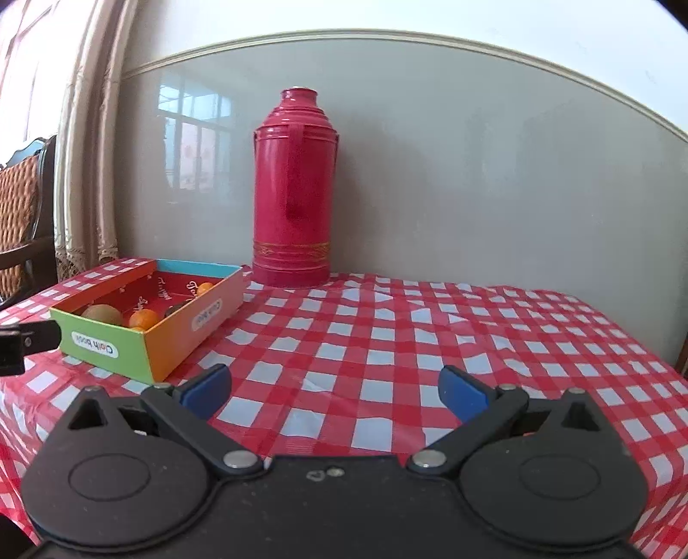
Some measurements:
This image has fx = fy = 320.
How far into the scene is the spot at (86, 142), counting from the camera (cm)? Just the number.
58.2
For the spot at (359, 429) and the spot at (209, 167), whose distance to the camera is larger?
spot at (209, 167)
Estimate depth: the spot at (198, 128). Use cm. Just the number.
65.0
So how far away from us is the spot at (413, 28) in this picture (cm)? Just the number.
51.9
